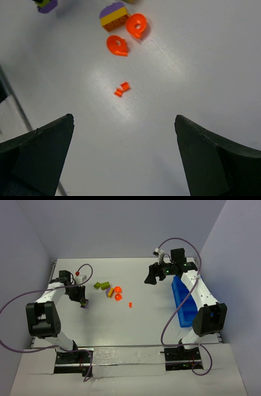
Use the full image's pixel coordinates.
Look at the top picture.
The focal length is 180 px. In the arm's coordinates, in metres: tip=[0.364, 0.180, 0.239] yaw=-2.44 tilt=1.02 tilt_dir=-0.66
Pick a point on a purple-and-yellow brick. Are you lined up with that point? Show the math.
Purple-and-yellow brick: at (114, 16)
Spot straight below the gripper: (164, 116)
Gap right in the picture ≈ -0.099 m
Gap up in the picture ≈ 0.216 m
Picture right, in the arm's axes = (cos(yaw), sin(yaw)) = (cos(-2.44), sin(-2.44)) = (-0.764, -0.645)
Picture up, in the arm's axes = (-sin(yaw), cos(yaw)) = (0.645, -0.764)
Move = gap right × picture right + gap up × picture up = -0.099 × (-0.764, -0.645) + 0.216 × (0.645, -0.764) = (0.215, -0.101) m
Goal = tip + move = (0.364, 0.180) + (0.215, -0.101) = (0.579, 0.079) m
Distance to move = √(0.215² + (-0.101)²) = 0.238 m
Lined up (within 0.02 m)? 0.238 ≥ 0.02, so no
